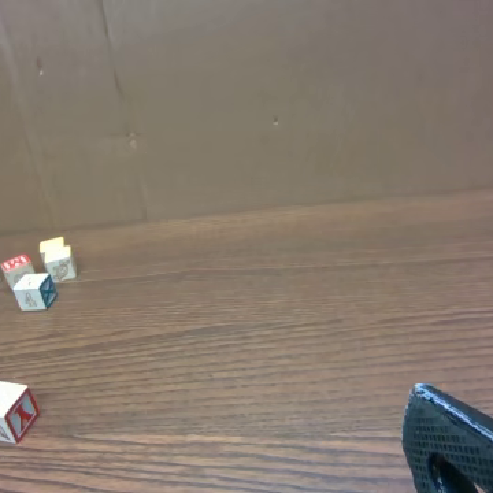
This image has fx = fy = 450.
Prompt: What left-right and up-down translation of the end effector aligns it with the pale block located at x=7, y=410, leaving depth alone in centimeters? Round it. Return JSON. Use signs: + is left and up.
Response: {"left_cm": 13, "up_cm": -17}

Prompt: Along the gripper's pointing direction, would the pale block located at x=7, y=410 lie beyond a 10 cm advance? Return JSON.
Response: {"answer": true}

